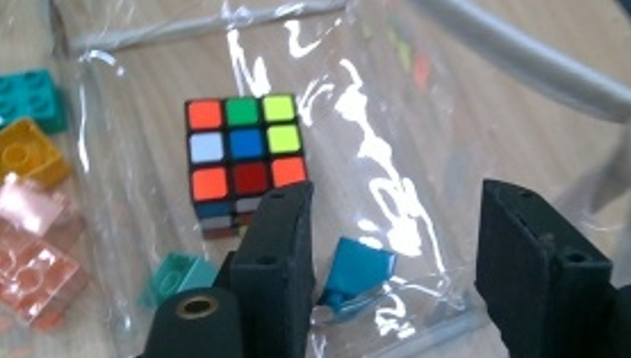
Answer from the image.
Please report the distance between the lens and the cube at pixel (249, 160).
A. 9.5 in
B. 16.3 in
A
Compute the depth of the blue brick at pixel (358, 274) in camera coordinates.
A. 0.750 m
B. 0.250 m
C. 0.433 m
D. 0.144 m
B
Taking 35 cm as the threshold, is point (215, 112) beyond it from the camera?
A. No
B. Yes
A
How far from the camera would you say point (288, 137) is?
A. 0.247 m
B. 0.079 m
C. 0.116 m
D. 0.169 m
A
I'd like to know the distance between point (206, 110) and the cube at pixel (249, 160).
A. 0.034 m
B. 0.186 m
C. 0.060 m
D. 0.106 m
A
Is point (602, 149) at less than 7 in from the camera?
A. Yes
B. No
B
